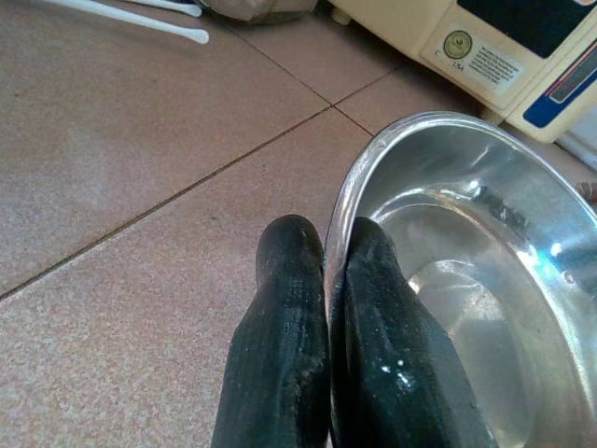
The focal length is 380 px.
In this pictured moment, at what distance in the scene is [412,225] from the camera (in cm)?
15.6

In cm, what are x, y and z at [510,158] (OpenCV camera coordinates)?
(8.7, -2.6, 15.3)

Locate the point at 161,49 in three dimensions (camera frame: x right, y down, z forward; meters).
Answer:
(-0.076, -0.094, 0.204)

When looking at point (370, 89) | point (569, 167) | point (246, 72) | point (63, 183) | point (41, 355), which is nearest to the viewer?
point (41, 355)

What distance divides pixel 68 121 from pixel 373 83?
0.657 ft

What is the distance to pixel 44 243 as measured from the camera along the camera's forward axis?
12.0cm

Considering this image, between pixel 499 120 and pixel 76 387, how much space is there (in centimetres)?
32.0

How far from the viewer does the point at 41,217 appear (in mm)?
125

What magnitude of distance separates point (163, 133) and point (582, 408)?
20.9 cm

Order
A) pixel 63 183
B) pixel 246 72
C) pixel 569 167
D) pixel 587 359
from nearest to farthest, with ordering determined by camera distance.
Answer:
1. pixel 63 183
2. pixel 587 359
3. pixel 246 72
4. pixel 569 167

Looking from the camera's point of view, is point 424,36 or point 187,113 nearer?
point 187,113

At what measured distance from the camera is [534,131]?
0.28m

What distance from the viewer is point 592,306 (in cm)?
16.2

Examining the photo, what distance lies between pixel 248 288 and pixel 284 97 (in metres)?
0.13

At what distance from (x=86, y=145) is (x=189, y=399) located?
0.11m

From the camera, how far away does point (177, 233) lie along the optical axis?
0.458 ft

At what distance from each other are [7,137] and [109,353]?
9.3 centimetres

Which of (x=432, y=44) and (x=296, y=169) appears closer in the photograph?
(x=296, y=169)

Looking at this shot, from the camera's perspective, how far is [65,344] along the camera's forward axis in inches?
4.12

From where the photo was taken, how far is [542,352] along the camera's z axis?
6.28 inches

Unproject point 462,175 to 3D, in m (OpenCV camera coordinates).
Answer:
(0.069, -0.020, 0.159)

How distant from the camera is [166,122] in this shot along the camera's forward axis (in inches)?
6.77

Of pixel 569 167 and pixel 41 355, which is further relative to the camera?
pixel 569 167
